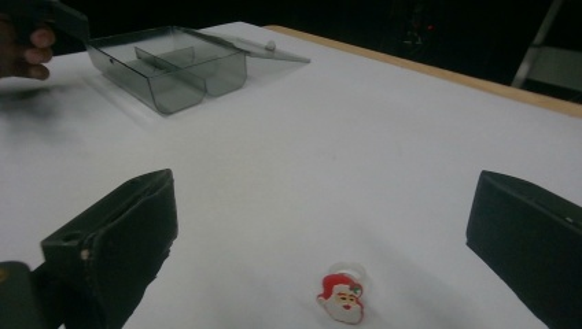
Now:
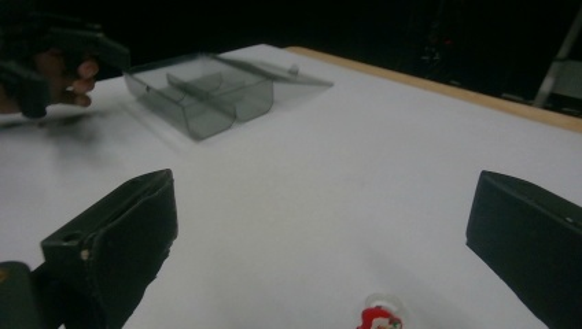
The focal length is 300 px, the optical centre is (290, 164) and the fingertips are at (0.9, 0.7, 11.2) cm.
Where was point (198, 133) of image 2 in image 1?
[166, 108]
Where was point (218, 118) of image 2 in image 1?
[188, 93]
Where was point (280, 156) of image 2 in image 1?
[252, 131]
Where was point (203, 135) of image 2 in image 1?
[172, 109]
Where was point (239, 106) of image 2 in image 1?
[210, 80]
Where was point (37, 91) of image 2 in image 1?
out of view
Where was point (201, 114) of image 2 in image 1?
[170, 89]
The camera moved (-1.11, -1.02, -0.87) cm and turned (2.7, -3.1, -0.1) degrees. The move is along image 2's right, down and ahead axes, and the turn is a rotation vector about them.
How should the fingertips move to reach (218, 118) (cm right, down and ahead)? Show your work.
In image 1: (188, 93)
Lens distortion: small, but the point shifts too little to triangulate reliably
Estimated depth ≈ 33.7 cm
Right of the camera = (x − centre x) × depth ÷ focal length = (218 − 290) × 33.7 ÷ 300 = -8.1 cm
Down from the camera = (y − centre y) × depth ÷ focal length = (118 − 164) × 33.7 ÷ 300 = -5.2 cm
Offset = (right, down, depth) − fingertips = (-8.1, -5.2, 33.7) − (0.9, 0.7, 11.2) = (-9.0, -5.9, 22.5) cm
If I closed now, would that point be between the fingertips? no
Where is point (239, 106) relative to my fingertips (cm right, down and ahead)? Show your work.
In image 1: (210, 80)
Lens distortion: small
Without the rotation = (210, 80) rotated by (-2.7, 3.1, 0.1) degrees = (228, 96)
Parallax in x = 228 − 239 = -11 px
Pixels from centre = 228 − 290 = -62 px
Depth = (focal length × move right − pixels from centre × move ahead) ÷ parallax = (300 × (-1.11) − (-62) × (-0.87)) ÷ (-11) = (-333 − 53.94) ÷ (-11) = -386.94 ÷ (-11) = 35.2 cm
Right of the camera = (x − centre x) × depth ÷ focal length = (239 − 290) × 35.2 ÷ 300 = -6.0 cm
Down from the camera = (y − centre y) × depth ÷ focal length = (106 − 164) × 35.2 ÷ 300 = -6.8 cm
Offset = (right, down, depth) − fingertips = (-6.0, -6.8, 35.2) − (0.9, 0.7, 11.2) = (-6.9, -7.5, 24.0) cm
If I closed now, would that point be between the fingertips? no
